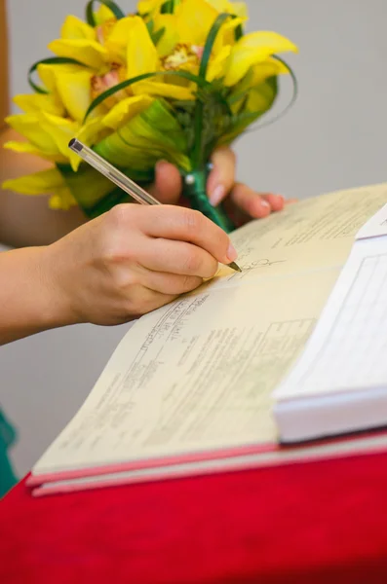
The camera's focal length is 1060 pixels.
Q1. Depth-wise, the spot at pixel [37, 147] or the pen at [117, 177]: which comes first?
A1. The pen at [117, 177].

Q2. Hey, which is nearer the camera, the spot at pixel [105, 475] or the spot at pixel [53, 148]?
A2. The spot at pixel [105, 475].

Q3. Can you tell how far the spot at pixel [136, 244] is from the camera in inches?
A3. 26.1 in.

Q4. How far apart, point to point, are the pen at [117, 177] and the spot at pixel [136, 244] in inches?
A4. 1.8 in.

